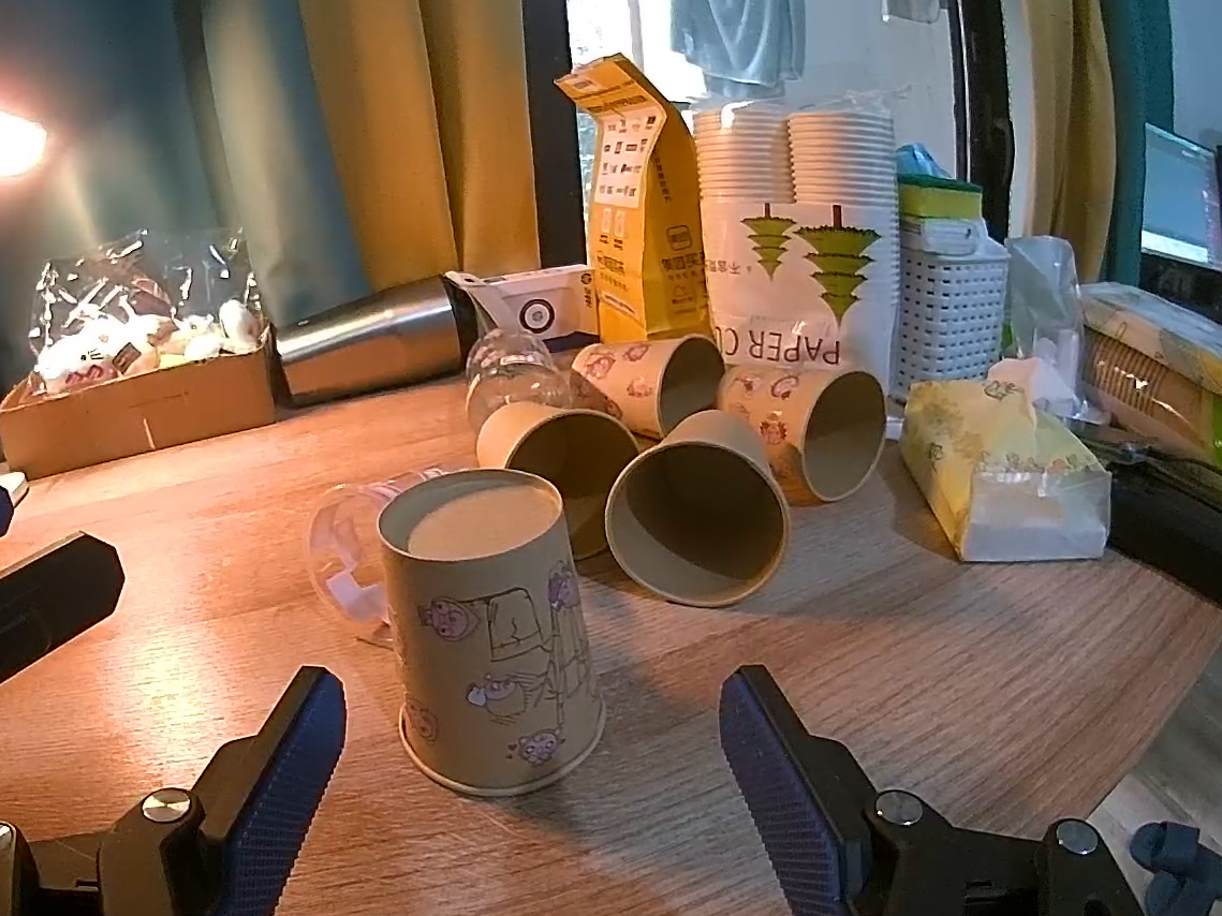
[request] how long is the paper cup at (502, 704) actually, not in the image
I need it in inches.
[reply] 4.1 inches
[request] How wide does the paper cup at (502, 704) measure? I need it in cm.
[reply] 5.5 centimetres
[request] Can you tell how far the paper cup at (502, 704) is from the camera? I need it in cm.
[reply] 18.1 centimetres
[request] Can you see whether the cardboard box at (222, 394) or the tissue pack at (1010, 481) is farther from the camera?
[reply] The cardboard box
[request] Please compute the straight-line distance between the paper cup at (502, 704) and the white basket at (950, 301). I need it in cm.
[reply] 39.9 centimetres
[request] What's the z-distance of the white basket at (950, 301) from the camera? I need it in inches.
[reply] 14.6 inches
